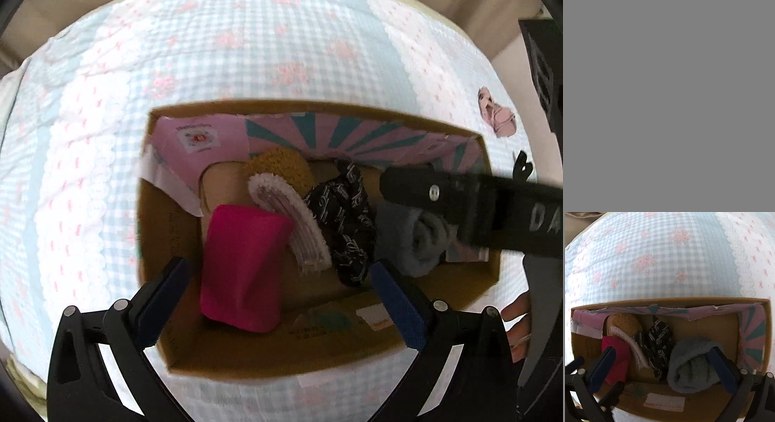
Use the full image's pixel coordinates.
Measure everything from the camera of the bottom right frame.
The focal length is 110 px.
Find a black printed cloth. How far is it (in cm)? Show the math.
Position in the image: (660, 337)
Edge pixels: (644, 355), (673, 339)
Size in pixels = √((673 - 644)² + (355 - 339)²) = 33 px
Physical size ≈ 6.2 cm
Depth = focal length × physical size / size in pixels = 110 × 6.2 / 33 = 20.7 cm
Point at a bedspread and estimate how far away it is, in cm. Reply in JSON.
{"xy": [661, 256], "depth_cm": 20.6}
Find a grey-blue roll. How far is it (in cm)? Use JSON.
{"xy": [690, 366], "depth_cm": 13.6}
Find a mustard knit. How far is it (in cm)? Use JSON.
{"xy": [624, 323], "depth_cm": 19.1}
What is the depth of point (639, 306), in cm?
12.8
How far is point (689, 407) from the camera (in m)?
0.119
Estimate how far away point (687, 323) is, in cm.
18.7
